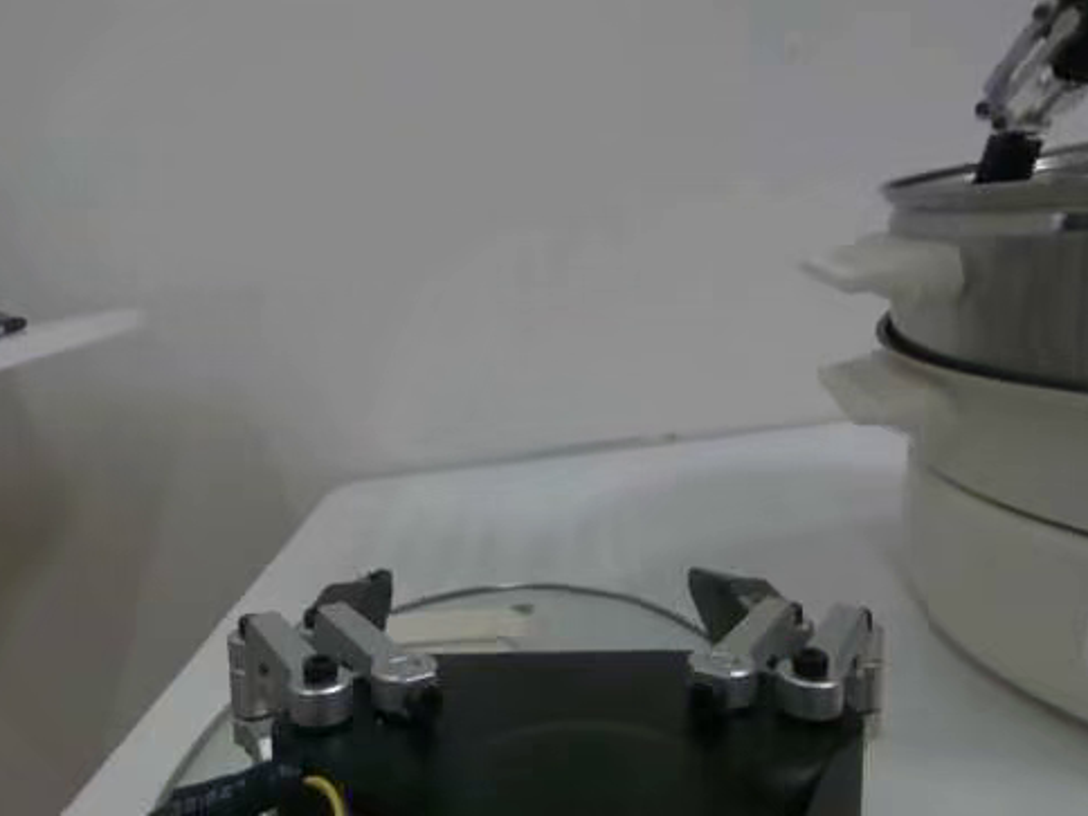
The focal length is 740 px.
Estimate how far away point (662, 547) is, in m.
0.508
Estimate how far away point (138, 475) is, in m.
0.770
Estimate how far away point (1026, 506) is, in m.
0.287
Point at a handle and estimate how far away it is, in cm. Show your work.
Pixel: (898, 268)
Edges: (818, 256), (962, 279)
Apparent size = √((962 - 818)² + (279 - 256)²) = 146 px
Real size ≈ 6.4 cm
Depth = focal length × real size / apparent size = 740 × 6.4 / 146 = 32.4 cm
